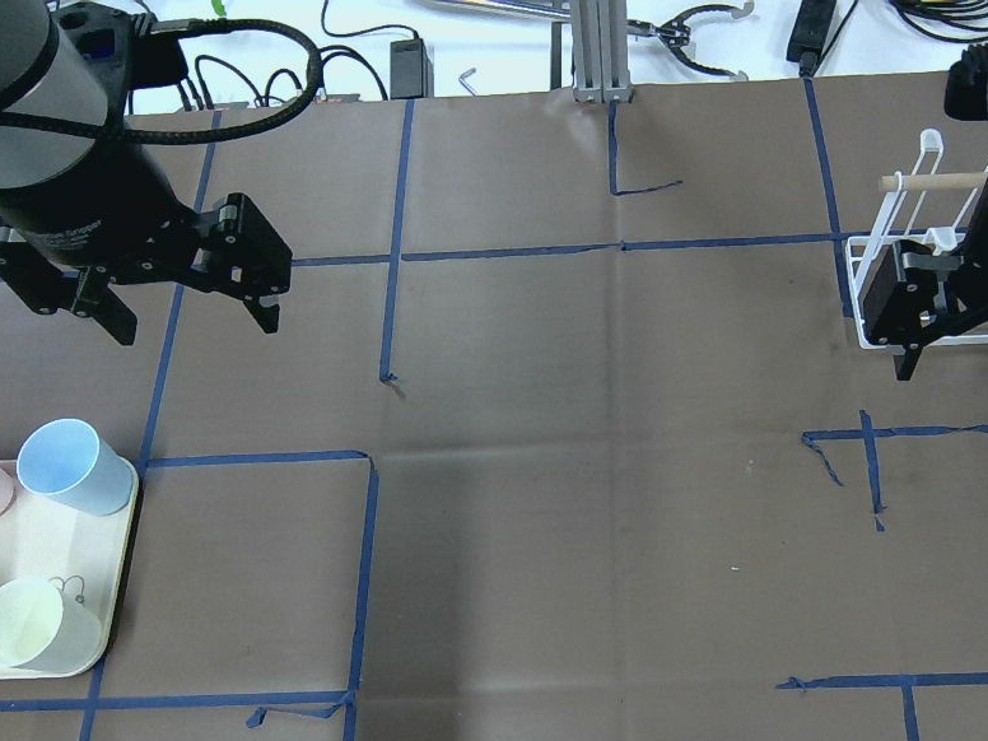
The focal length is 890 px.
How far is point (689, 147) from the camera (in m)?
1.037
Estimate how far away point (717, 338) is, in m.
0.930
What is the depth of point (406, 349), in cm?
94.4
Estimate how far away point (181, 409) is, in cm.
93.1
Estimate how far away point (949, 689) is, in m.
0.772
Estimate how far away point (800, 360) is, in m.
0.913
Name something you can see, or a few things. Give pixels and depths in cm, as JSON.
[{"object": "aluminium frame post", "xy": [600, 69], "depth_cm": 102.7}, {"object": "white plastic cup", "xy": [26, 623], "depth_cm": 80.3}, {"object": "black power adapter", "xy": [410, 68], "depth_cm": 121.2}, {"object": "cream plastic tray", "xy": [36, 537], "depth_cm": 87.3}, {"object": "white wire cup rack", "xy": [924, 209], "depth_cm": 97.5}]
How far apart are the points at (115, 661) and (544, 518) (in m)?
0.418
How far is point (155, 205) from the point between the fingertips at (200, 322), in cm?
12.9
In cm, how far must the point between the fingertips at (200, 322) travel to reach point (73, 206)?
15.7
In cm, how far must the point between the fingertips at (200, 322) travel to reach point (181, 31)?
17.7
